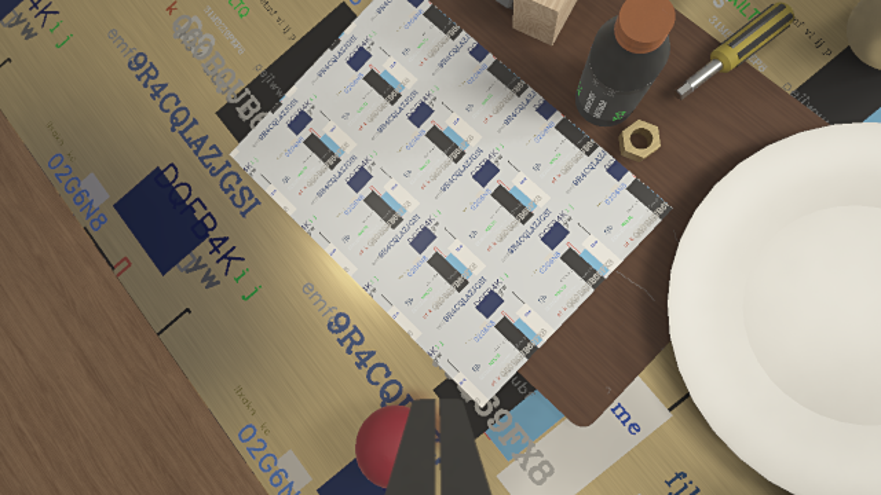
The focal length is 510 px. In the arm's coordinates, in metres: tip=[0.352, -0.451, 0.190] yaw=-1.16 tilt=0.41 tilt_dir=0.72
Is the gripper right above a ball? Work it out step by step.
Ball: pixel (380, 443)
Going straight down, the gripper lands at: (482, 332)
Error right in the image ≈ -0.068 m
Error up in the image ≈ -0.070 m
Image right, in the arm's axes = (cos(yaw), sin(yaw)) = (cos(-1.16), sin(-1.16)) = (0.399, -0.917)
Image up, in the arm's axes = (-sin(yaw), cos(yaw)) = (0.917, 0.399)
Move = error right × image right + error up × image up = -0.068 × (0.399, -0.917) + (-0.070) × (0.917, 0.399) = (-0.091, 0.034) m
Target = tip + move = (0.352, -0.451) + (-0.091, 0.034) = (0.261, -0.417) m
Length of the move = √((-0.091)² + 0.034²) = 0.097 m
Lined up (within 0.02 m)? 0.097 ≥ 0.02, so no
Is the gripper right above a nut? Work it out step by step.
Nut: pixel (647, 134)
Going straight down, the gripper lands at: (482, 332)
Error right in the image ≈ 0.128 m
Error up in the image ≈ 0.149 m
Image right, in the arm's axes = (cos(yaw), sin(yaw)) = (cos(-1.16), sin(-1.16)) = (0.399, -0.917)
Image up, in the arm's axes = (-sin(yaw), cos(yaw)) = (0.917, 0.399)
Move = error right × image right + error up × image up = 0.128 × (0.399, -0.917) + 0.149 × (0.917, 0.399) = (0.188, -0.058) m
Target = tip + move = (0.352, -0.451) + (0.188, -0.058) = (0.540, -0.509) m
Length of the move = √(0.188² + (-0.058)²) = 0.197 m
Lined up (within 0.02 m)? 0.197 ≥ 0.02, so no
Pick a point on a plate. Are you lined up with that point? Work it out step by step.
Plate: pixel (789, 310)
Going straight down, the gripper lands at: (482, 332)
Error right in the image ≈ 0.220 m
Error up in the image ≈ 0.015 m
Image right, in the arm's axes = (cos(yaw), sin(yaw)) = (cos(-1.16), sin(-1.16)) = (0.399, -0.917)
Image up, in the arm's axes = (-sin(yaw), cos(yaw)) = (0.917, 0.399)
Move = error right × image right + error up × image up = 0.220 × (0.399, -0.917) + 0.015 × (0.917, 0.399) = (0.102, -0.196) m
Target = tip + move = (0.352, -0.451) + (0.102, -0.196) = (0.454, -0.647) m
Length of the move = √(0.102² + (-0.196)²) = 0.221 m
Lined up (within 0.02 m)? 0.221 ≥ 0.02, so no
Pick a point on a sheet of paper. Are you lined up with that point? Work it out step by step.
Sheet of paper: pixel (448, 190)
Going straight down, the gripper lands at: (482, 332)
Error right in the image ≈ -0.025 m
Error up in the image ≈ 0.113 m
Image right, in the arm's axes = (cos(yaw), sin(yaw)) = (cos(-1.16), sin(-1.16)) = (0.399, -0.917)
Image up, in the arm's axes = (-sin(yaw), cos(yaw)) = (0.917, 0.399)
Move = error right × image right + error up × image up = -0.025 × (0.399, -0.917) + 0.113 × (0.917, 0.399) = (0.094, 0.068) m
Target = tip + move = (0.352, -0.451) + (0.094, 0.068) = (0.446, -0.383) m
Length of the move = √(0.094² + 0.068²) = 0.116 m
Lined up (within 0.02 m)? 0.116 ≥ 0.02, so no
